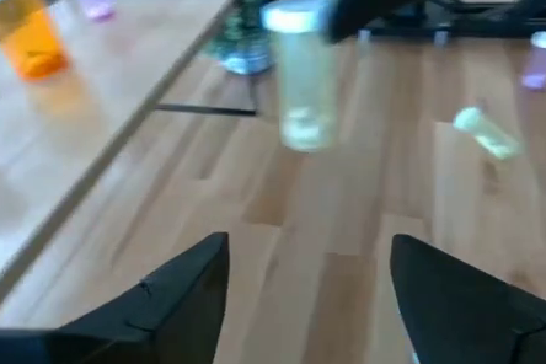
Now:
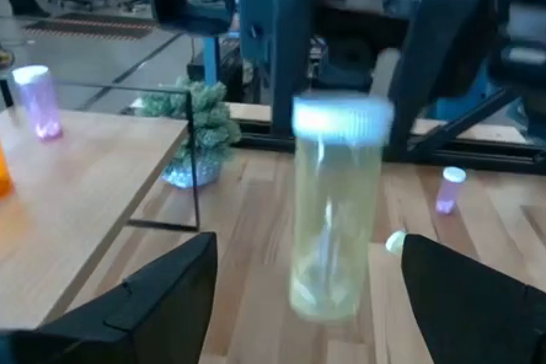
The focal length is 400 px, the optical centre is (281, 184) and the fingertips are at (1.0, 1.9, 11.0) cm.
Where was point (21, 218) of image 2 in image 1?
[77, 89]
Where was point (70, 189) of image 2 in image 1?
[119, 64]
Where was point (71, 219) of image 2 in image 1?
[120, 89]
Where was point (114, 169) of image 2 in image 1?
[159, 44]
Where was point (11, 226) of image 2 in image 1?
[68, 96]
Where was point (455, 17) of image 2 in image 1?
out of view
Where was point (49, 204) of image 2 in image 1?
[101, 78]
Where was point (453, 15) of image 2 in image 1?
out of view
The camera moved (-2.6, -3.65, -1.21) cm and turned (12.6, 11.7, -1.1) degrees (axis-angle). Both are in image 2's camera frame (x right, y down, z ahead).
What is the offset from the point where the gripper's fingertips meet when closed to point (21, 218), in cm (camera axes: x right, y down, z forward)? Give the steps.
Match in image 1: (77, 89)
Lens distortion: small
Corrected for the turn = (77, 89) rotated by (-12.6, -11.7, 1.1) degrees = (-30, 167)
Parallax in x = -30 - 21 = -51 px
Pixels from centre = -30 - 281 = -311 px
Depth = (focal length × move right - pixels from centre × move ahead) / parallax = (400 × (-2.6) - (-311) × (-1.21)) / (-51) = (-1040 - 376.31) / (-51) = -1416.31 / (-51) = 27.8 cm
Right of the camera ≈ -18.3 cm
Down from the camera ≈ 2.4 cm
Offset = (right, down, depth) - fingertips = (-18.3, 2.4, 27.8) - (1.0, 1.9, 11.0) = (-19.3, 0.5, 16.8) cm
Between the fingers? no
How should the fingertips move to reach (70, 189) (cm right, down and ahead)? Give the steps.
Match in image 1: (119, 64)
Lens distortion: small
Corrected for the turn = (119, 64) rotated by (-12.6, -11.7, 1.1) degrees = (25, 144)
Parallax in x = 25 - 70 = -45 px
Pixels from centre = 25 - 281 = -256 px
Depth = (focal length × move right - pixels from centre × move ahead) / parallax = (400 × (-2.6) - (-256) × (-1.21)) / (-45) = (-1040 - 309.76) / (-45) = -1349.76 / (-45) = 30.0 cm
Right of the camera ≈ -16.0 cm
Down from the camera ≈ 0.4 cm
Offset = (right, down, depth) - fingertips = (-16.0, 0.4, 30.0) - (1.0, 1.9, 11.0) = (-17.0, -1.5, 19.0) cm
Between the fingers? no
